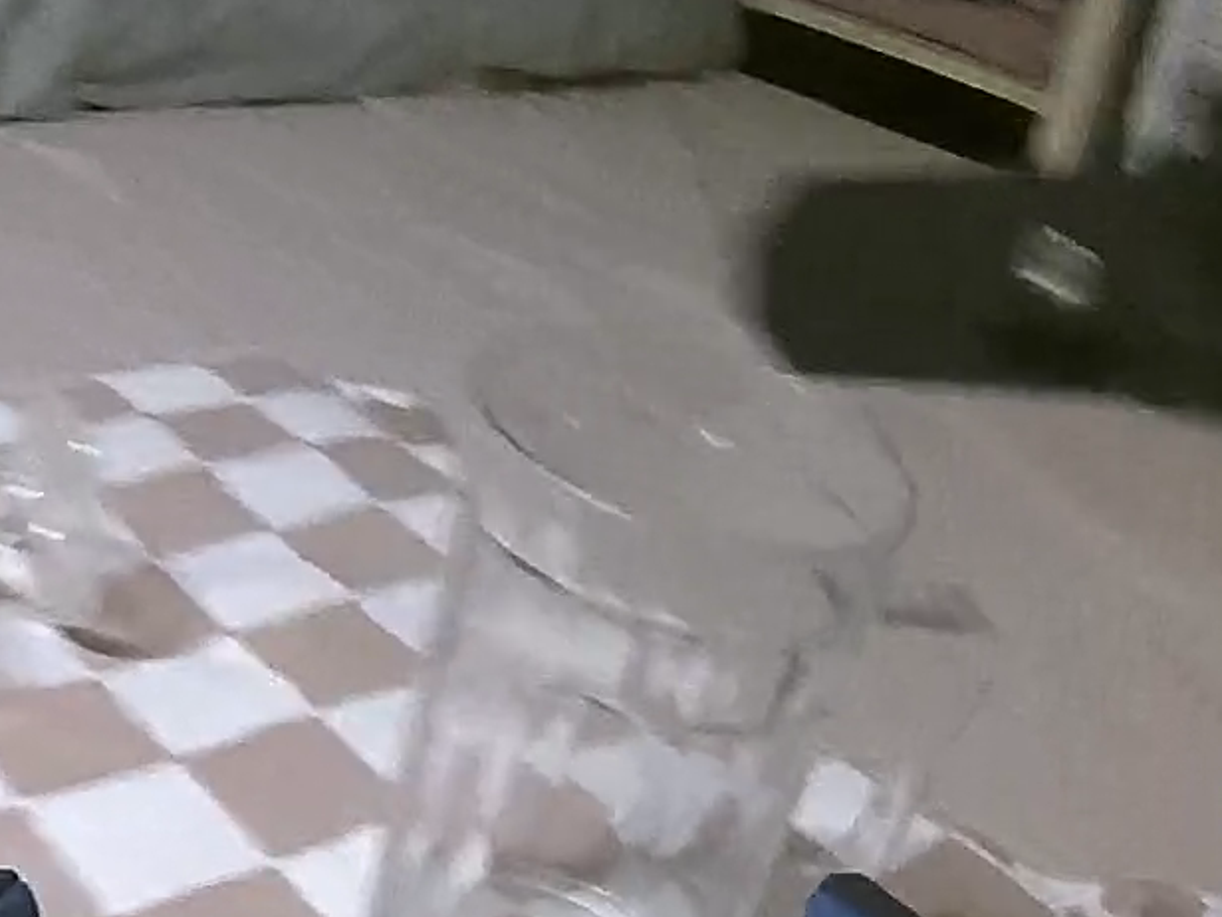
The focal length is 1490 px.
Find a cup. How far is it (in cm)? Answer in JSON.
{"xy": [673, 558], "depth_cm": 21.7}
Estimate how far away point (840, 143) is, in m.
1.358
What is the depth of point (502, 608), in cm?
23.3
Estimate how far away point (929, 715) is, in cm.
56.4
